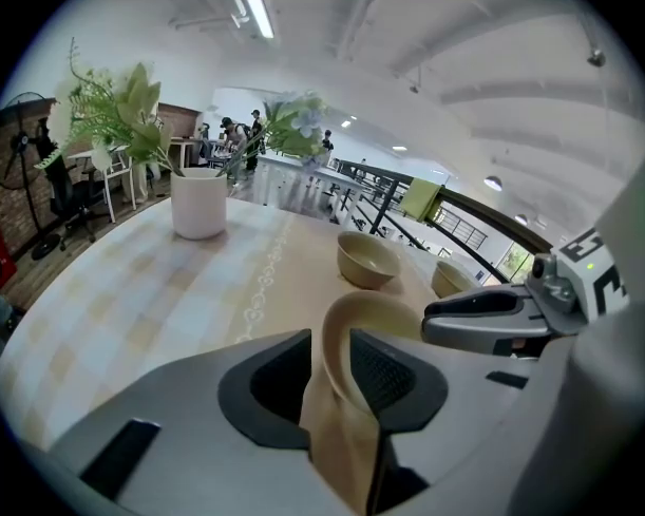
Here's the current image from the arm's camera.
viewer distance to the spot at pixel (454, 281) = 29.8 centimetres.
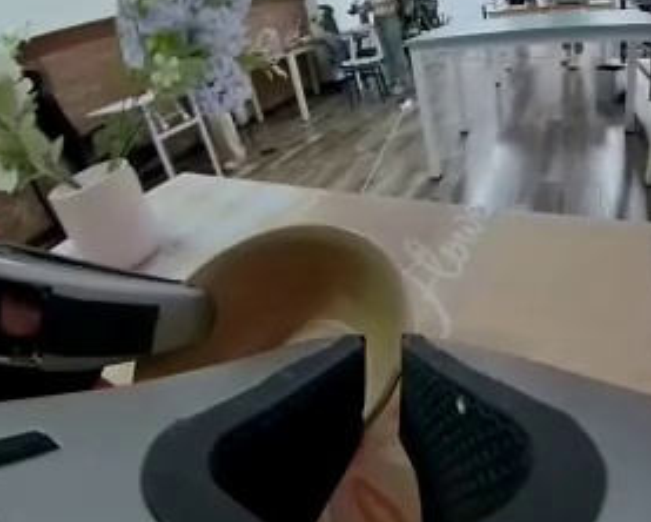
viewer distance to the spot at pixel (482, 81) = 290.5 centimetres.
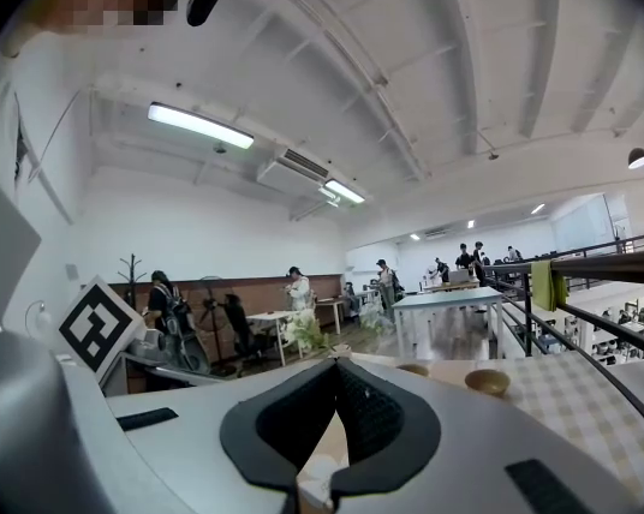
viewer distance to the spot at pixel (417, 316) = 367.4 centimetres.
